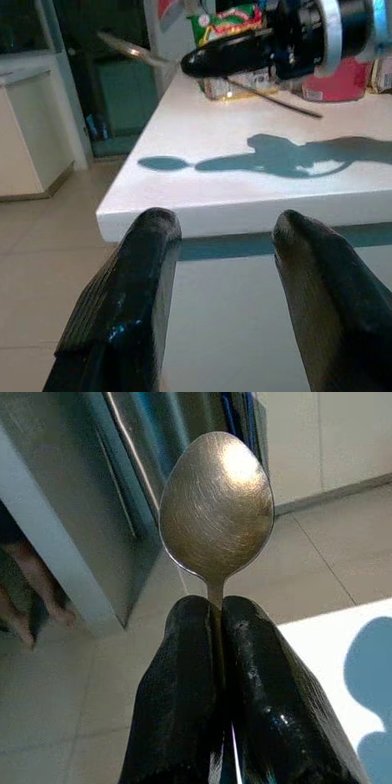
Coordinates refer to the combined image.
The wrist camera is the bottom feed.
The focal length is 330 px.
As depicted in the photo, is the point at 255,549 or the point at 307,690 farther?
the point at 255,549

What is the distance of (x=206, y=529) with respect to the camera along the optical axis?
11.7 centimetres

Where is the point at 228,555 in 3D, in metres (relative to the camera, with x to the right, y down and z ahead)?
(0.011, -0.011, 0.115)

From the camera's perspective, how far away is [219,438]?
0.13 m

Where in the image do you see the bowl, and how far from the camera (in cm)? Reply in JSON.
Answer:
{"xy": [216, 505], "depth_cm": 11.8}

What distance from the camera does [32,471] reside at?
3.238ft

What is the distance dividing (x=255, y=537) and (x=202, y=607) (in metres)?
0.04

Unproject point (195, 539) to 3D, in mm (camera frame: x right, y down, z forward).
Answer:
(0, -17, 117)

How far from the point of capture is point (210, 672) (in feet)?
0.21

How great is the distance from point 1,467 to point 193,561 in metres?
1.08

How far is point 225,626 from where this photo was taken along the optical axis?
3.46 inches

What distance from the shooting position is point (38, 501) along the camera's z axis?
1016 millimetres

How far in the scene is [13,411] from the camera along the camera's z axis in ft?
3.19

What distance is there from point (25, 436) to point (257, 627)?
1166 millimetres

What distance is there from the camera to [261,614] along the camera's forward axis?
0.09m

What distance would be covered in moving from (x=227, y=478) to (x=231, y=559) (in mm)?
31
